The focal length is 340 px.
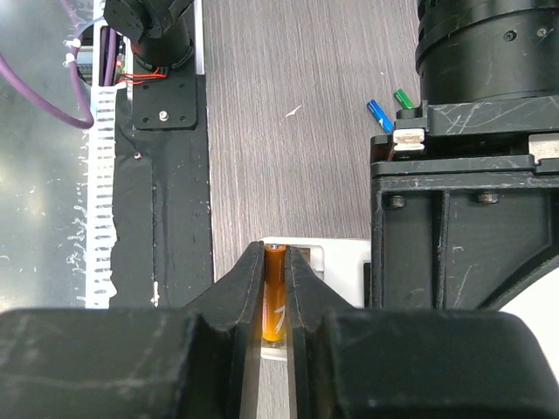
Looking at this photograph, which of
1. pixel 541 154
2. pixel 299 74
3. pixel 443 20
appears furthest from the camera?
pixel 299 74

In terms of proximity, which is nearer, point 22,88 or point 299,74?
point 22,88

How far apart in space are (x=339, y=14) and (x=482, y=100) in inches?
15.03

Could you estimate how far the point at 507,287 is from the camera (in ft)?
0.379

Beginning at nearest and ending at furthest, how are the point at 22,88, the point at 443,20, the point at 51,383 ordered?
1. the point at 51,383
2. the point at 443,20
3. the point at 22,88

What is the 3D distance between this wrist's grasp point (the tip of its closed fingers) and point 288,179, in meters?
0.240

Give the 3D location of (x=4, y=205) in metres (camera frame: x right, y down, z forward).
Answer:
(-0.287, -0.004, 0.352)

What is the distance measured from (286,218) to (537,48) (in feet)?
0.926

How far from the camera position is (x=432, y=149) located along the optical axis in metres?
0.115

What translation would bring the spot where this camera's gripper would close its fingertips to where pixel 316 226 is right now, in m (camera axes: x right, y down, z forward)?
(0.042, 0.001, 0.226)

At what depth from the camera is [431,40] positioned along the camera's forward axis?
132mm

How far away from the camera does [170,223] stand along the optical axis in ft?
1.189

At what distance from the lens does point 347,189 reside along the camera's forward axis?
1.269 feet

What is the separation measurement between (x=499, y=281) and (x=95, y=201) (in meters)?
0.365

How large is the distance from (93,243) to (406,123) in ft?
1.130

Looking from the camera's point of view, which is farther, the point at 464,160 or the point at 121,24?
the point at 121,24

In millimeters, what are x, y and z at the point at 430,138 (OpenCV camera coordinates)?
(47, -22, 107)

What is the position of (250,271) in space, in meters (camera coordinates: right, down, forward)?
(-0.010, 0.020, 0.107)

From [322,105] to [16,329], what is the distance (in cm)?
40.4

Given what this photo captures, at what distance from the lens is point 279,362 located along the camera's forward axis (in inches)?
13.51

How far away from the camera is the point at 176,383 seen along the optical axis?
0.037 meters

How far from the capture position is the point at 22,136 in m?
0.368

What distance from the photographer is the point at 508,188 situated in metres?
0.106

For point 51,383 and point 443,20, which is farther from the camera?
point 443,20

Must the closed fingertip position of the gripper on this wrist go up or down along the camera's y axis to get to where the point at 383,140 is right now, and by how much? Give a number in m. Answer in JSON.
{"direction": "up", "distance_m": 0.042}

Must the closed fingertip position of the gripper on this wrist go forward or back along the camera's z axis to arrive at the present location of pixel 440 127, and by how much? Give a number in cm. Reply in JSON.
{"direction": "back", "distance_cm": 4.4}

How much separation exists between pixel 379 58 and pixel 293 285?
408 mm
